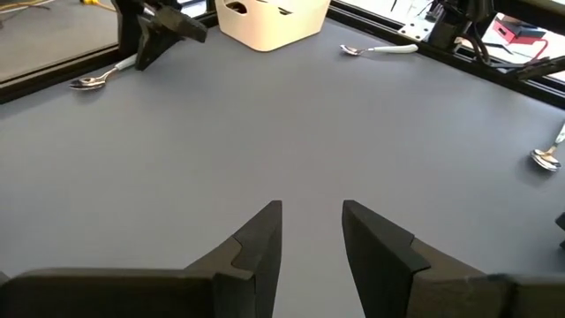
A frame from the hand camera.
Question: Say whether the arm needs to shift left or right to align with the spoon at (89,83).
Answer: Left.

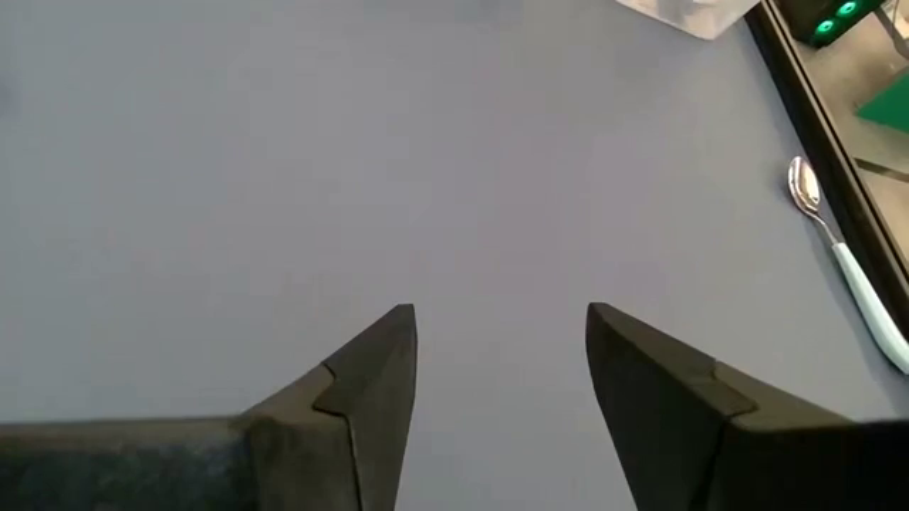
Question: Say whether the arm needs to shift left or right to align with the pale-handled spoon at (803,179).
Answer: Right.

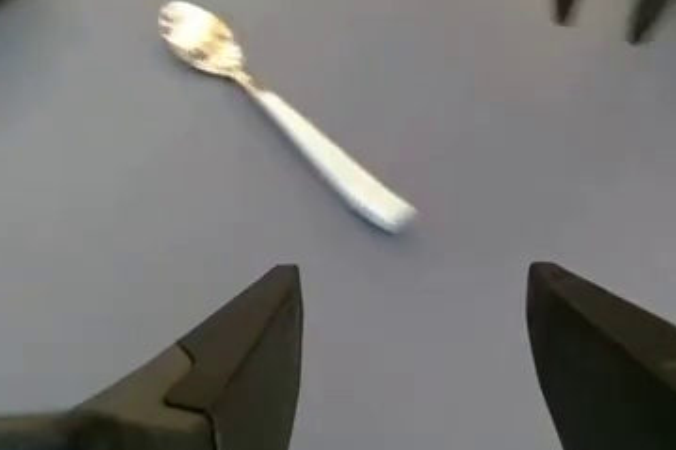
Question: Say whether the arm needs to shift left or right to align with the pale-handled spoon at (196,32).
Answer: Left.

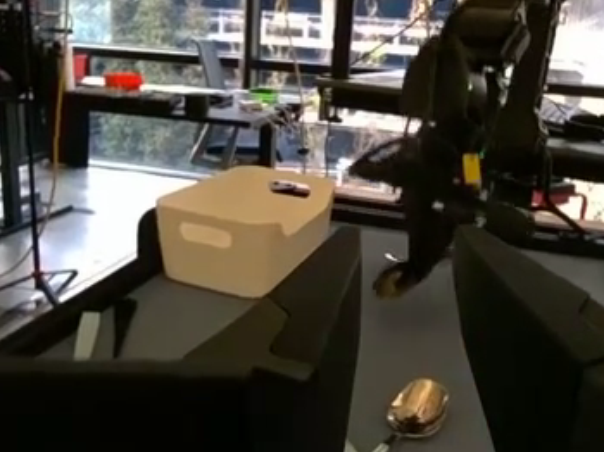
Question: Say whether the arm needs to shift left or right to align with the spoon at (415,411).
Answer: Right.

